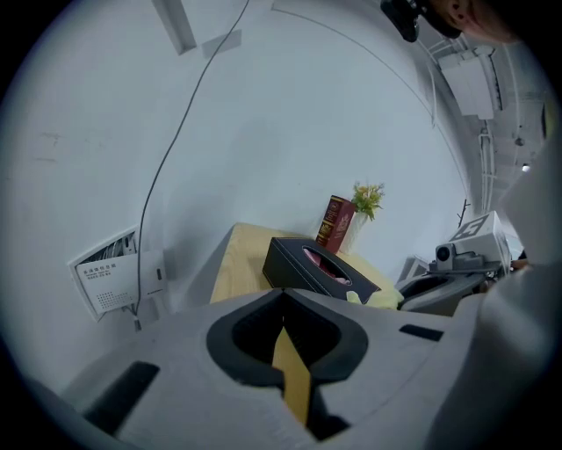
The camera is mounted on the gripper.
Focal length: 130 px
farther of pixel (x=329, y=106) and pixel (x=312, y=303): Pixel (x=329, y=106)
depth reading for pixel (x=319, y=200): 62.2 centimetres
distance from camera to pixel (x=251, y=279): 27.2 centimetres
